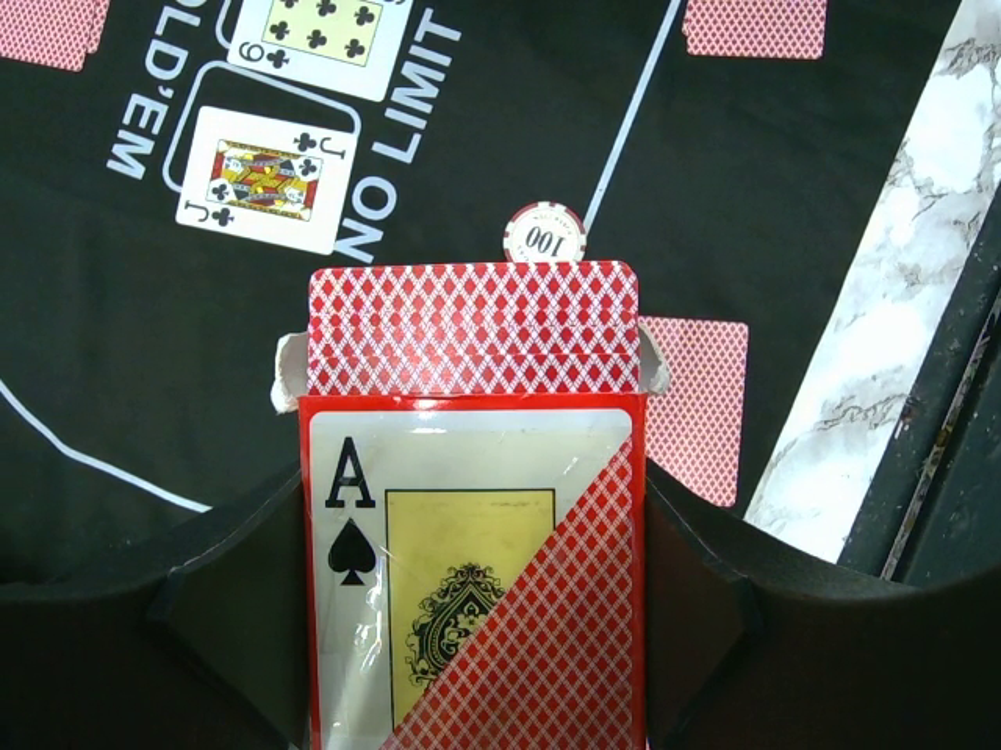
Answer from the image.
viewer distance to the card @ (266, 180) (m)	0.314
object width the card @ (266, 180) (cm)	6.2
